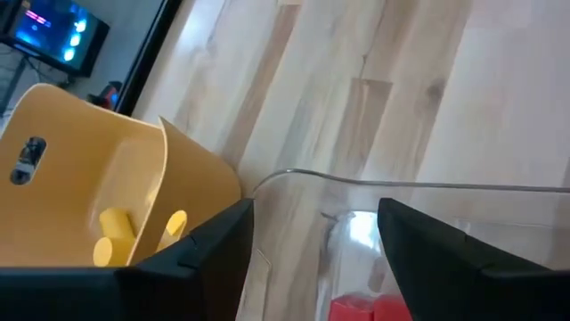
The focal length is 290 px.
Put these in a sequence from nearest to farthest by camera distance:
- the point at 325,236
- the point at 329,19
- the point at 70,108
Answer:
the point at 325,236, the point at 329,19, the point at 70,108

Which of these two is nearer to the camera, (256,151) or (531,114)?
(531,114)

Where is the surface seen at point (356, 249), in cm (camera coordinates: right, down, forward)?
(5.9, 7.3, 24.4)

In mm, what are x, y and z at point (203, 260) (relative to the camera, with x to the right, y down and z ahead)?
(-18, 21, 62)

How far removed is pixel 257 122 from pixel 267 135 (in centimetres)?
2.2

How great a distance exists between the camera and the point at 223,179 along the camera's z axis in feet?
0.905

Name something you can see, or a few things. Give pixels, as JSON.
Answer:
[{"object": "red block", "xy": [363, 309]}]

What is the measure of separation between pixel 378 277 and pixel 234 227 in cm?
19.0

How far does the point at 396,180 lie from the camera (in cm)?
24.2

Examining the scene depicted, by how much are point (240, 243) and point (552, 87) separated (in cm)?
25.4

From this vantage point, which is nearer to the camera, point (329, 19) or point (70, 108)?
point (329, 19)

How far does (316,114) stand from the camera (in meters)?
0.290

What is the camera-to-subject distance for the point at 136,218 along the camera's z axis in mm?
367

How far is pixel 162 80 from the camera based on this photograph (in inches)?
16.31

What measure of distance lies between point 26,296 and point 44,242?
393 millimetres

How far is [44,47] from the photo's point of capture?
218.8 centimetres

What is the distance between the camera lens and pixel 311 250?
26.2 cm

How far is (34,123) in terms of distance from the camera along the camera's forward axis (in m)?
0.343
